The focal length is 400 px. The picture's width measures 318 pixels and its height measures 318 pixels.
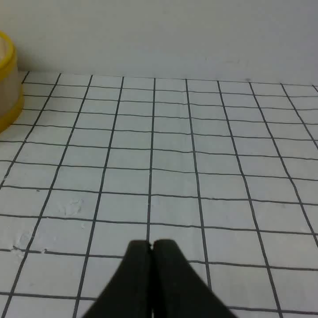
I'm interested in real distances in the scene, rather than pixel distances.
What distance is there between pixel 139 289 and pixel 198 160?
0.343 meters

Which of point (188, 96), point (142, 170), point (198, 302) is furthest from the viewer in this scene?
point (188, 96)

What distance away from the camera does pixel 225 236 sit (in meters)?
0.332

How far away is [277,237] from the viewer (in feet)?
1.106

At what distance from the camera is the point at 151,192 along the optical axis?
372 millimetres

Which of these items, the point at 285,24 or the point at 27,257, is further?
the point at 285,24

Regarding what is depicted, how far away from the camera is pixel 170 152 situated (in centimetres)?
42.8

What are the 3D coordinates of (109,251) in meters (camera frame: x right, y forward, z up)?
(-0.038, 0.308, -0.072)

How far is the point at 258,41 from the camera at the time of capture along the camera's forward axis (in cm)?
56.5

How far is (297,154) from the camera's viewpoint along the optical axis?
44.5 cm

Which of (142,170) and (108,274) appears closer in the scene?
(108,274)

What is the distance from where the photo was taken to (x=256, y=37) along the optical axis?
561 millimetres

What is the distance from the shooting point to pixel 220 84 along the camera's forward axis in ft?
1.882

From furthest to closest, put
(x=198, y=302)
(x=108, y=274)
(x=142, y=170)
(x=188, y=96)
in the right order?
(x=188, y=96), (x=142, y=170), (x=108, y=274), (x=198, y=302)

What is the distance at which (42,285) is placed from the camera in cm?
27.6

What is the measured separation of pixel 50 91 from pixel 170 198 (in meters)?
0.247

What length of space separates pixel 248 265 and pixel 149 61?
1.165 feet

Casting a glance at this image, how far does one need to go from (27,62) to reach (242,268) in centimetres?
42.4

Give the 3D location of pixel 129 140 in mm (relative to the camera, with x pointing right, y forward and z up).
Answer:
(-33, 440, 20)

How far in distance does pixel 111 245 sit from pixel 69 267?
38mm

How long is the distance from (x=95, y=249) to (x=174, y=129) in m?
0.203

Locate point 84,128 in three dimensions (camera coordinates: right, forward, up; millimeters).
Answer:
(-85, 450, 34)

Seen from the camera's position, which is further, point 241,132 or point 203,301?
point 241,132
